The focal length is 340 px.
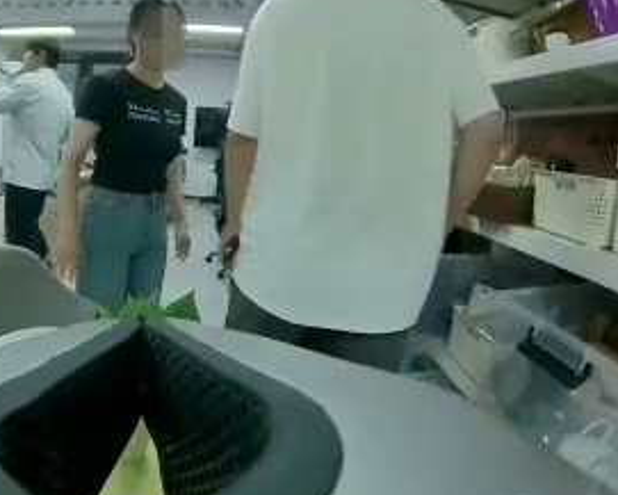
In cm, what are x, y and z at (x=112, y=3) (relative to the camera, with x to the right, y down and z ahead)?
(-226.9, -310.5, 313.5)

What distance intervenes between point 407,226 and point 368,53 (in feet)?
1.05

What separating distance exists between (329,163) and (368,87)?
0.15 m

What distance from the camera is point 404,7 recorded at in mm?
586

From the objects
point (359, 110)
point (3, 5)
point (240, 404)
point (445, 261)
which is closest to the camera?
point (240, 404)

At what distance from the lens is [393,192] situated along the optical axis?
66.6 centimetres

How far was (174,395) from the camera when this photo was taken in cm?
9.7

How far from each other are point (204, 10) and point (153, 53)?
11.945 feet

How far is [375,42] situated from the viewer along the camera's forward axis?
58.4cm

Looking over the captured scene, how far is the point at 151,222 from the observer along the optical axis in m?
1.04

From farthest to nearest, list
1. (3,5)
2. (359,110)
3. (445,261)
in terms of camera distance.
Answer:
(3,5), (445,261), (359,110)

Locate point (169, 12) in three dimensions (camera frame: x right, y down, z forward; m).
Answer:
(-0.368, -0.706, 0.821)

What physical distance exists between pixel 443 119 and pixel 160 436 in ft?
2.29

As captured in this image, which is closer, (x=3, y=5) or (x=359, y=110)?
(x=359, y=110)

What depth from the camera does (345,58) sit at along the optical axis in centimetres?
58.6

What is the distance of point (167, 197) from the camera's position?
1.11 m

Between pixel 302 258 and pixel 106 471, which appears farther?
pixel 302 258

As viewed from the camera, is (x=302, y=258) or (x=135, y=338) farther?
(x=302, y=258)

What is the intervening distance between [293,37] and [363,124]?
0.686ft

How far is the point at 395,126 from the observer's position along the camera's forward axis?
0.63 meters

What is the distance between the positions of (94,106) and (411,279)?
0.92 metres

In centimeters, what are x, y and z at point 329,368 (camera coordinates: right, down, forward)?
(0.6, 3.0, 9.4)

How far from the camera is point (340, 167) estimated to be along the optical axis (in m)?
0.64
